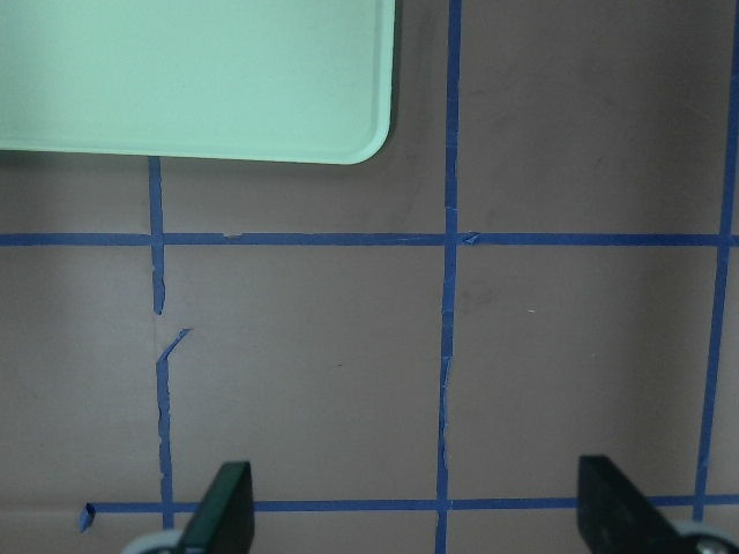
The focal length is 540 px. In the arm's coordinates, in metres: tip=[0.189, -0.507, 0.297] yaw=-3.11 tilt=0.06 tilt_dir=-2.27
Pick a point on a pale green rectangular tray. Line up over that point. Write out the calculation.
Pale green rectangular tray: at (247, 80)
Where the gripper would land: (375, 324)
Gap right in the picture ≈ -0.098 m
Gap up in the picture ≈ 0.202 m
Picture right, in the arm's axes = (cos(yaw), sin(yaw)) = (cos(-3.11), sin(-3.11)) = (-1.000, -0.032)
Picture up, in the arm's axes = (-sin(yaw), cos(yaw)) = (0.032, -1.000)
Move = gap right · picture right + gap up · picture up = -0.098 · (-1.000, -0.032) + 0.202 · (0.032, -1.000) = (0.104, -0.199) m
Goal = tip + move = (0.189, -0.507) + (0.104, -0.199) = (0.293, -0.706) m
Length of the move = √(0.104² + (-0.199)²) = 0.225 m
Lined up to begin with (within 0.02 m)? 0.225 ≥ 0.02, so no
